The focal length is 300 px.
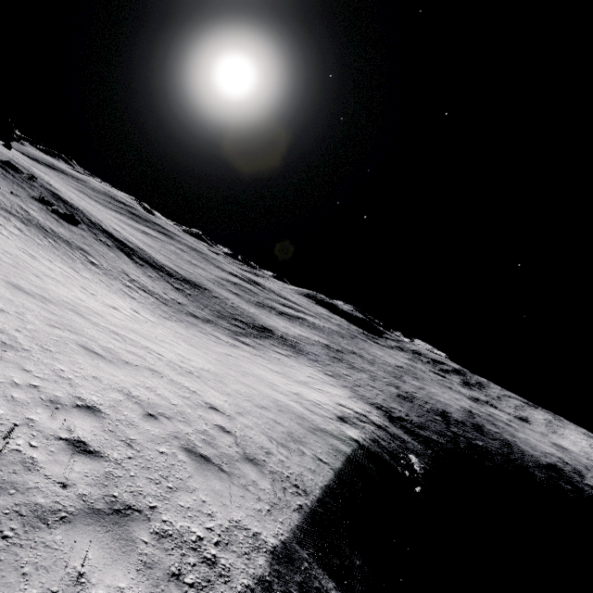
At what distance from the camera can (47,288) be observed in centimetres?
1169

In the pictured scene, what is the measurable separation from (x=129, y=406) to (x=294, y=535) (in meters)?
4.17

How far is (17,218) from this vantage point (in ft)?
72.7

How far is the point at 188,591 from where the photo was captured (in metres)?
3.35

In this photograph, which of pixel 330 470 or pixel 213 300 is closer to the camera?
pixel 330 470

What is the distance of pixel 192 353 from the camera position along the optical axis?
16.0m

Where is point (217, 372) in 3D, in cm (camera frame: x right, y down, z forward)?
(-386, 368, 1445)

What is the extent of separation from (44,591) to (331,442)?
12.9 meters

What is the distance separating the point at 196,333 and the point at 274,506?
2118 cm

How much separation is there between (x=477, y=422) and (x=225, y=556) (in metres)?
62.5

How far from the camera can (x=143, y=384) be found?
296 inches

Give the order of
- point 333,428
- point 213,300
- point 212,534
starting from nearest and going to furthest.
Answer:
point 212,534
point 333,428
point 213,300

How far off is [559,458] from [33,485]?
3244 inches

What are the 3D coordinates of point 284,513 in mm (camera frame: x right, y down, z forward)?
(-242, 4537, 6191)

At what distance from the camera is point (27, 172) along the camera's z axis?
36.3 meters

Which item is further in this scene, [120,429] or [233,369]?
[233,369]

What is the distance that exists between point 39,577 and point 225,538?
2.51 m

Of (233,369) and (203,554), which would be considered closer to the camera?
(203,554)

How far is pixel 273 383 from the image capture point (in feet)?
68.4

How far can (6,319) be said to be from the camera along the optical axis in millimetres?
6570

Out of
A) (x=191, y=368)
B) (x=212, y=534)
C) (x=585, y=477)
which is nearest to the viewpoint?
(x=212, y=534)

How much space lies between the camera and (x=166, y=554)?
11.8ft

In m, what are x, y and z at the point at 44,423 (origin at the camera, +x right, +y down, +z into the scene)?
(-3.56, 1.80, 4.18)
